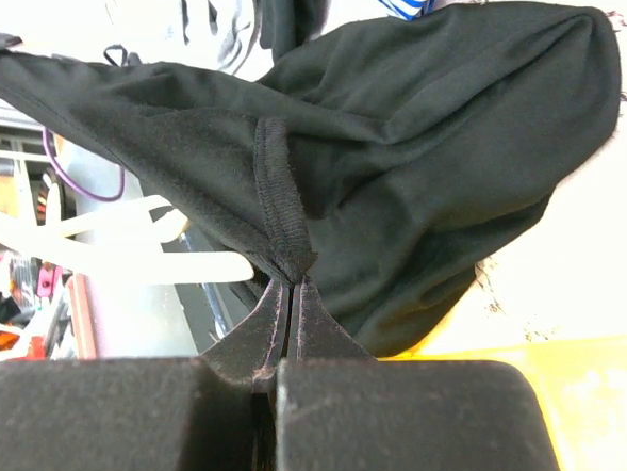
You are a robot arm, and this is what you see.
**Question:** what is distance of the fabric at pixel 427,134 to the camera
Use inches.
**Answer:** 9.3

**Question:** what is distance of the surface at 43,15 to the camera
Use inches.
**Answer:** 28.2

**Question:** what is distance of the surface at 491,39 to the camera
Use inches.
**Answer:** 8.6

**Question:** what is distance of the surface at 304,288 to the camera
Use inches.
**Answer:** 5.0

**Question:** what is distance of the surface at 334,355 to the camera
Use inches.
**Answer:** 3.1

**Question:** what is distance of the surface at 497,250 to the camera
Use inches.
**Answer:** 8.9

